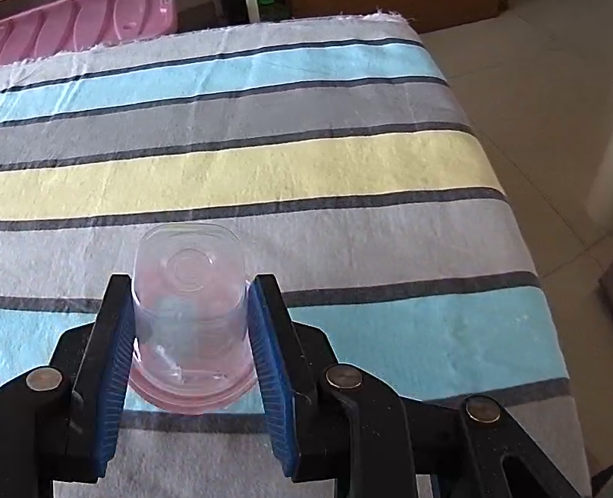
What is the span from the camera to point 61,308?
0.19 metres

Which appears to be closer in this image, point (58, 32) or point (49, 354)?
point (49, 354)

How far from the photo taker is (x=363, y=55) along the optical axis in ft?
0.99

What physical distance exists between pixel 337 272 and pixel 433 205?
60 mm

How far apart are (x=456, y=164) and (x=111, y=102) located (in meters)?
0.23

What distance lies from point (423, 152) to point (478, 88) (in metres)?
1.01

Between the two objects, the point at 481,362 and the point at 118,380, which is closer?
the point at 118,380

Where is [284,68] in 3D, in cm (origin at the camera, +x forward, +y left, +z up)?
(29.7, 1.2, 12.0)

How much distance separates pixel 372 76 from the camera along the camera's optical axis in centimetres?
28.8

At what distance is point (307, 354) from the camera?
0.10m

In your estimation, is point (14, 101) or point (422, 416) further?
point (14, 101)

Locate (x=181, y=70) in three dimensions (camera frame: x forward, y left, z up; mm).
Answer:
(305, 86, 126)

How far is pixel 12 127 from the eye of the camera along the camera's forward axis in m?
0.28

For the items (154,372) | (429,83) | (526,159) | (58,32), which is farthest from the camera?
(526,159)

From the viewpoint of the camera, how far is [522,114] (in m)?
1.04

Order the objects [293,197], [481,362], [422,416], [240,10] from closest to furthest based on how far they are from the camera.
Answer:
[422,416] < [481,362] < [293,197] < [240,10]

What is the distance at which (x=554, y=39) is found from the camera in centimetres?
127.5

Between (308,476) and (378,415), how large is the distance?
1.6 cm

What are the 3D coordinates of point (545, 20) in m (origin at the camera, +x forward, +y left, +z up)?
(1.358, -0.903, 0.735)

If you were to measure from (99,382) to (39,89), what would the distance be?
12.67 inches

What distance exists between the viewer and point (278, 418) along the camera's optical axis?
3.29 inches

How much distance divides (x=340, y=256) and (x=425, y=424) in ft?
0.41

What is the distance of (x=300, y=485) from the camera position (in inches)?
5.76
